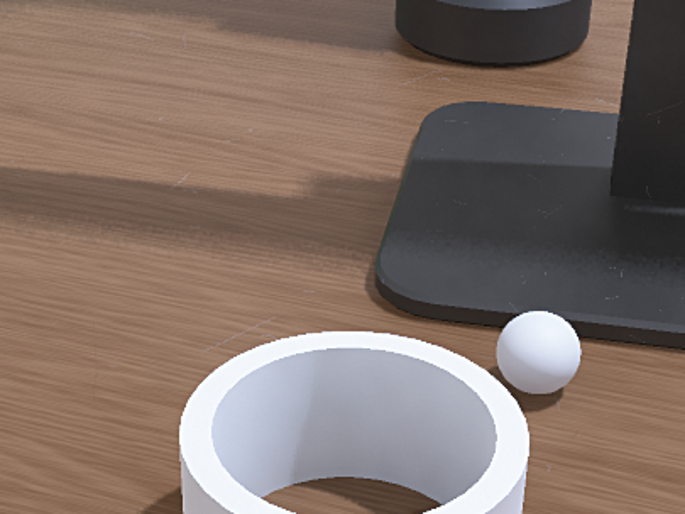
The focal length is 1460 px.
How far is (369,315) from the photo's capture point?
52.5 cm

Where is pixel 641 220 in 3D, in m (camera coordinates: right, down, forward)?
(0.115, -0.014, 0.568)

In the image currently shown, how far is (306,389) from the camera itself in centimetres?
42.7

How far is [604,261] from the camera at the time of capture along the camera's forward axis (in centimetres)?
54.1

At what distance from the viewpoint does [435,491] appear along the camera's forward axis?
17.19 inches

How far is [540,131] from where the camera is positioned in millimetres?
634

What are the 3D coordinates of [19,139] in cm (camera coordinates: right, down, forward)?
(-14.2, -5.2, 64.2)

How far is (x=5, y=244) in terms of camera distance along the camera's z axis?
0.56 m

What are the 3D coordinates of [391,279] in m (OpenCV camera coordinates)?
(0.018, 0.008, 0.527)

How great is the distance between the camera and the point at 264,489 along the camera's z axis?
43.7 cm

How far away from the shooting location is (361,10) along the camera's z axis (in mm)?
778

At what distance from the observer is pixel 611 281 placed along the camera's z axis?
52.9 centimetres
